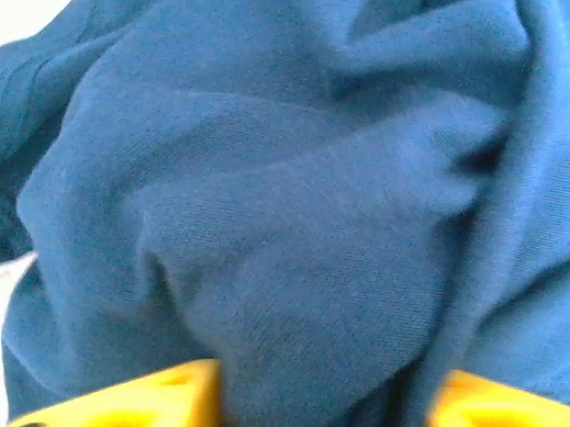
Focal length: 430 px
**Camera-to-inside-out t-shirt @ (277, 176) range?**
7.3 cm.

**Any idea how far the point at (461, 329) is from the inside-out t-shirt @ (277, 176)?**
3.9 cm.

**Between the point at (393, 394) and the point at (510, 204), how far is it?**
3.8 cm.

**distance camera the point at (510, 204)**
6.8 cm.

